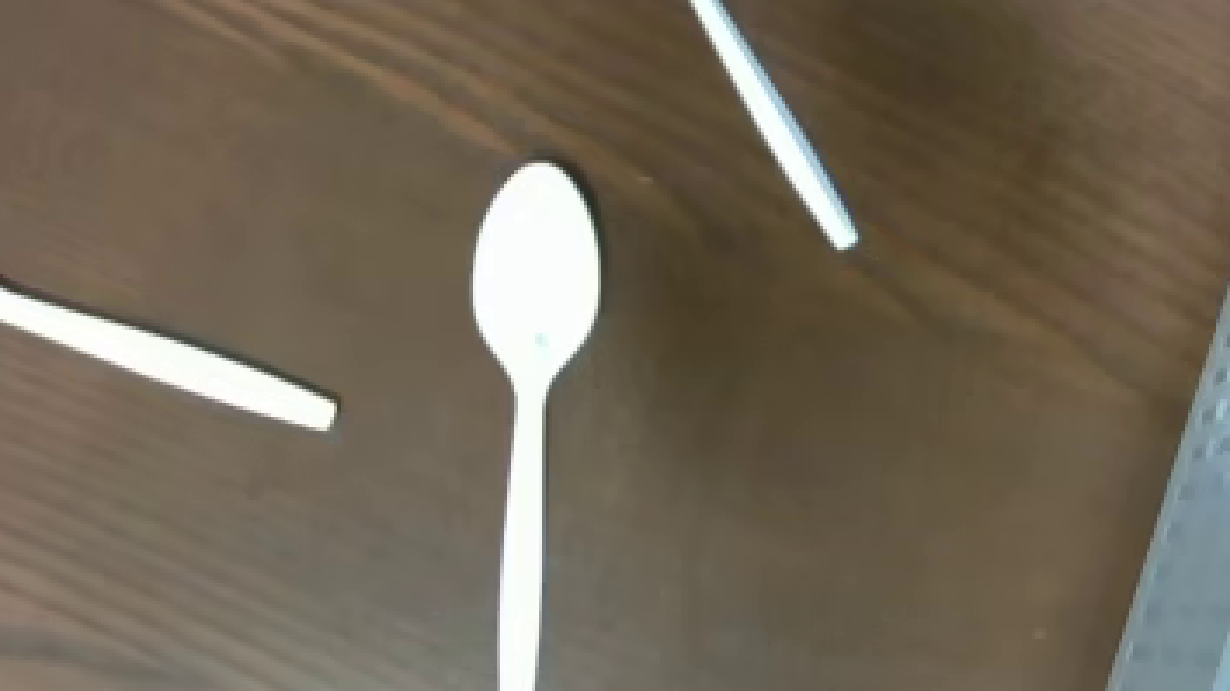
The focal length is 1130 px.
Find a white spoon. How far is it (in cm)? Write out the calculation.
Location: (536, 279)
Edge pixels: (536, 164), (536, 671)
Apparent size = 671 − 164 = 507 px
True size ≈ 15.5 cm
Depth = focal length × true size / apparent size = 1130 × 15.5 / 507 = 34.5 cm
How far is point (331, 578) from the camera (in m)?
0.33
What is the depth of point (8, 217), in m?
0.33
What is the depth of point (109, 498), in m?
0.32
